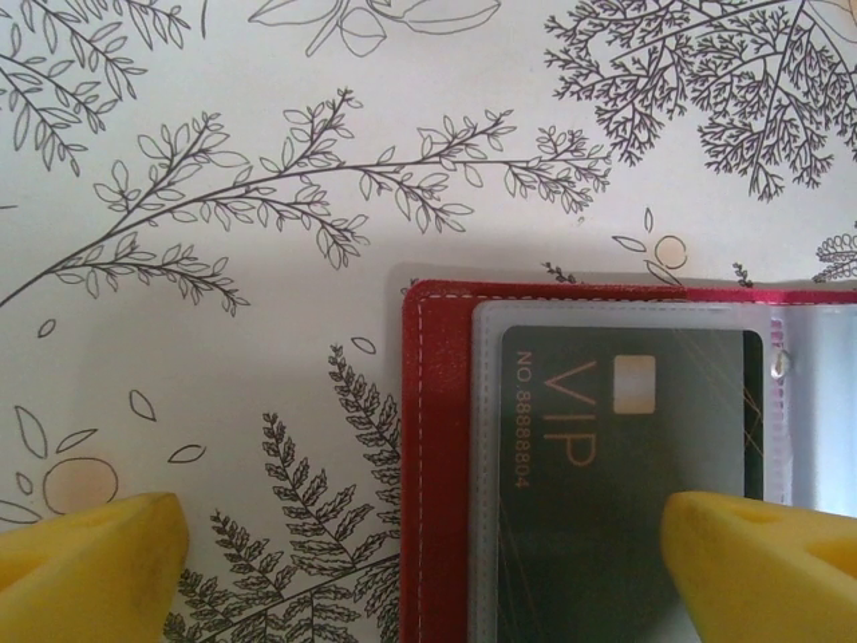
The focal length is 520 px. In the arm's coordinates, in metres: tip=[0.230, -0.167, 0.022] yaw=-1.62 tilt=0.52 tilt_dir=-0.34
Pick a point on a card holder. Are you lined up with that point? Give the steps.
Card holder: pixel (435, 444)
Spot straight below the gripper: (441, 509)
Offset right in the picture ≈ -0.001 m
Offset up in the picture ≈ 0.012 m
Picture right, in the arm's axes = (cos(yaw), sin(yaw)) = (cos(-1.62), sin(-1.62)) = (-0.049, -0.999)
Picture up, in the arm's axes = (-sin(yaw), cos(yaw)) = (0.999, -0.049)
Move = offset right * picture right + offset up * picture up = -0.001 * (-0.049, -0.999) + 0.012 * (0.999, -0.049) = (0.012, 0.000) m
Goal = tip + move = (0.230, -0.167) + (0.012, 0.000) = (0.242, -0.167) m
Distance to move = sqrt(0.012^2 + 0.000^2) = 0.012 m
Lined up (within 0.02 m)? 0.012 < 0.02, so yes
